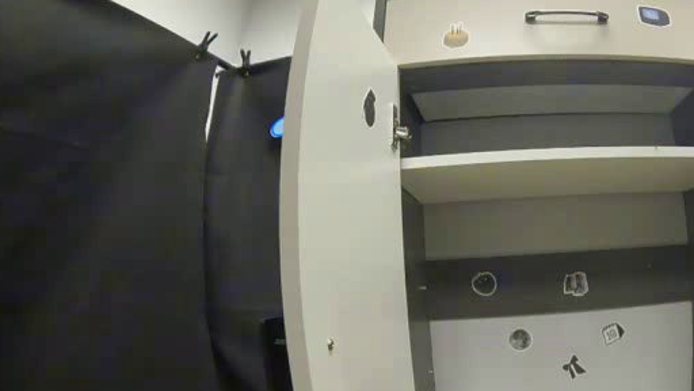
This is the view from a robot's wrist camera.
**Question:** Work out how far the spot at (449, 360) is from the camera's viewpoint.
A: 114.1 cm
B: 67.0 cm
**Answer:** B: 67.0 cm

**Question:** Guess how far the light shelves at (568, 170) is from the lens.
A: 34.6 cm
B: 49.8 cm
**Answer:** B: 49.8 cm

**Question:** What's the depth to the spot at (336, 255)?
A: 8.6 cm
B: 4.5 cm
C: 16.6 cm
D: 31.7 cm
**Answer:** D: 31.7 cm

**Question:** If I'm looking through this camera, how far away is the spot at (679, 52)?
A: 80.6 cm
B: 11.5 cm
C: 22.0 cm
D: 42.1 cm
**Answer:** D: 42.1 cm

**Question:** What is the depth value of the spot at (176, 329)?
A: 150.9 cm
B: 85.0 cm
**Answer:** B: 85.0 cm

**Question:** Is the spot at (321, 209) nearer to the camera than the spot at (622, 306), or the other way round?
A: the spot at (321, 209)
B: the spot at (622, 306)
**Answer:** A: the spot at (321, 209)

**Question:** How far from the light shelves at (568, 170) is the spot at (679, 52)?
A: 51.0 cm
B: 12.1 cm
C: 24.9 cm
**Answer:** C: 24.9 cm

